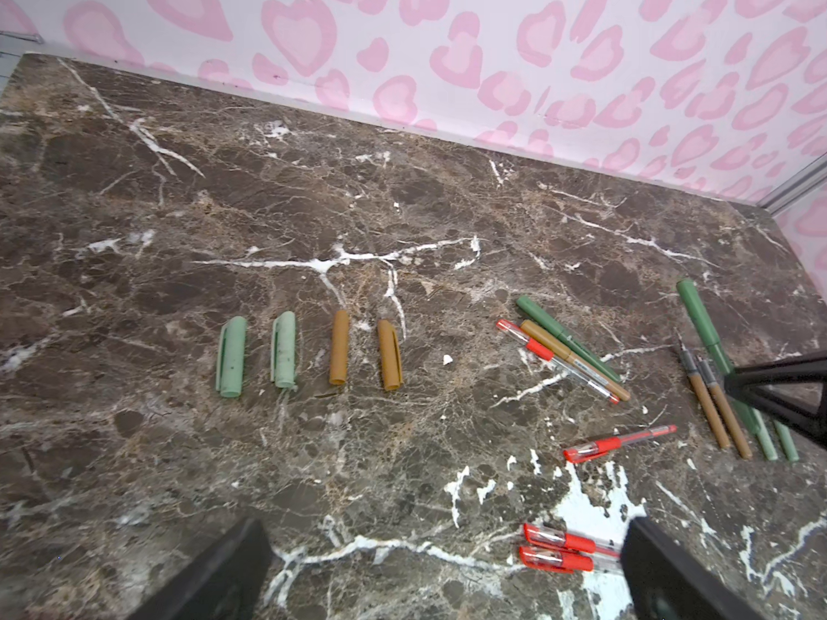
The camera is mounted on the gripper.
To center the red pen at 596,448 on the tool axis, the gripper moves 146 mm right and 170 mm down.
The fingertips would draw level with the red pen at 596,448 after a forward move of 203 mm.
